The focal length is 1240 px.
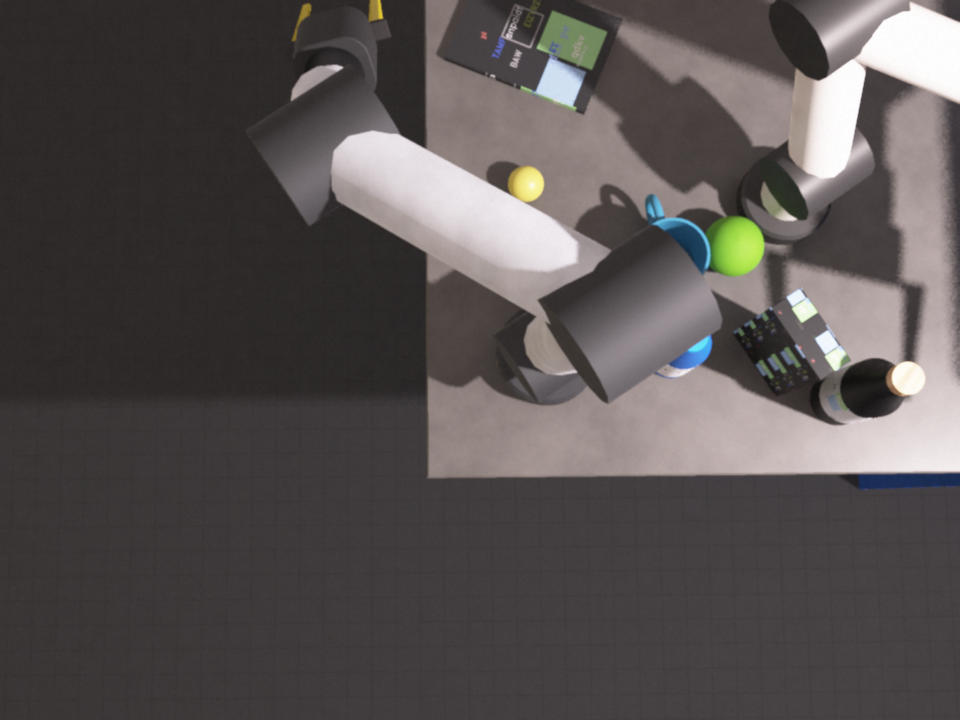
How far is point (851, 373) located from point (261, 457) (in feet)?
4.375

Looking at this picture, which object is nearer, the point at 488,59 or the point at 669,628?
the point at 488,59

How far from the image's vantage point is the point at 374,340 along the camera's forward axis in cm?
234.0

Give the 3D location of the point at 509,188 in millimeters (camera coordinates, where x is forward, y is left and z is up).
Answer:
(1385, -33, 192)

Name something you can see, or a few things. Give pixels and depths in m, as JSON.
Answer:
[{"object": "ball", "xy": [525, 183], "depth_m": 1.370}]

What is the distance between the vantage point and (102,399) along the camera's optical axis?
2325 millimetres

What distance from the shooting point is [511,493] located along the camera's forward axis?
2.308m

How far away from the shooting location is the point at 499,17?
55.95 inches

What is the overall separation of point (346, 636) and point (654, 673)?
568mm

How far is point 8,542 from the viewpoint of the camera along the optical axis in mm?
2294

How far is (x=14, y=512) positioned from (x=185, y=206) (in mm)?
653

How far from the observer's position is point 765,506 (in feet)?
7.569

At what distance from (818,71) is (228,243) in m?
1.534

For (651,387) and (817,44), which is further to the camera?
(651,387)

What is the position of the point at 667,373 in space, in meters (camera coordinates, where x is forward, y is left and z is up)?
(1.347, -0.204, -0.015)

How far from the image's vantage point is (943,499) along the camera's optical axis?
2.310 meters

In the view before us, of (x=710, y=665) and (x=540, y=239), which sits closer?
(x=540, y=239)

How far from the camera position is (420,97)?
7.854ft
